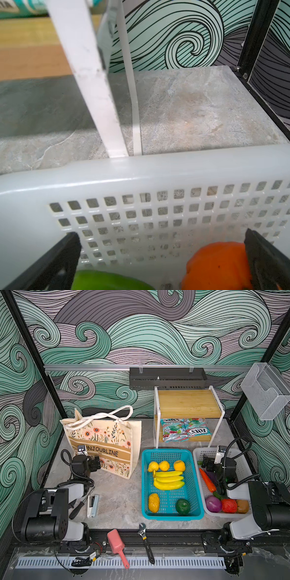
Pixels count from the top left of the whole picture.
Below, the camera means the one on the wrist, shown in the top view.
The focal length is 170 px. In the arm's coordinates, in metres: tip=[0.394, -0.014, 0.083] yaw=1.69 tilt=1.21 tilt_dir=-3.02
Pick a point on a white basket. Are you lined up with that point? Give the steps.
White basket: at (147, 174)
Going straight down, the gripper lands at: (158, 260)
Offset right in the picture ≈ -0.006 m
Offset up in the picture ≈ 0.025 m
Picture right, in the arm's axes = (cos(yaw), sin(yaw)) = (cos(1.69), sin(1.69)) = (-0.119, 0.993)
Picture up, in the arm's axes = (-sin(yaw), cos(yaw)) = (-0.993, -0.119)
Move = offset right * picture right + offset up * picture up = -0.006 * (-0.119, 0.993) + 0.025 * (-0.993, -0.119) = (-0.024, -0.009) m
New position = tip + move = (0.394, -0.014) + (-0.024, -0.009) = (0.370, -0.023) m
Length of the move = sqrt((-0.024)^2 + (-0.009)^2) = 0.026 m
Lined up (within 0.02 m)? 0.026 >= 0.02, so no
